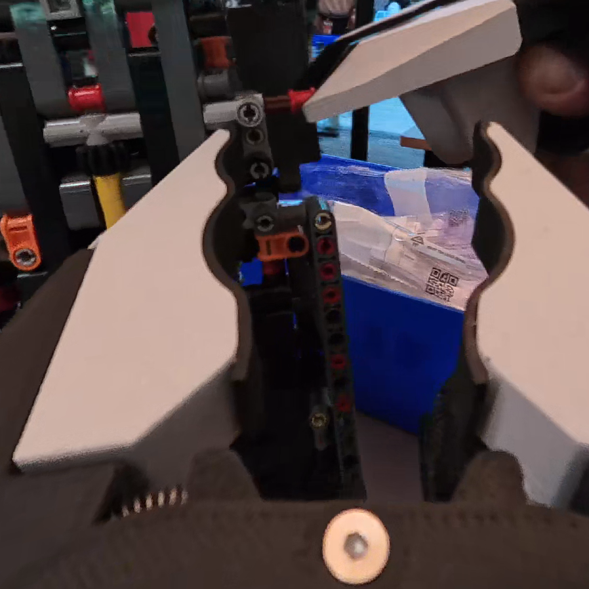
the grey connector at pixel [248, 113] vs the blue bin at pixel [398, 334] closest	the grey connector
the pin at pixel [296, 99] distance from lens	14.2 cm
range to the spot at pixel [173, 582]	5.5 cm
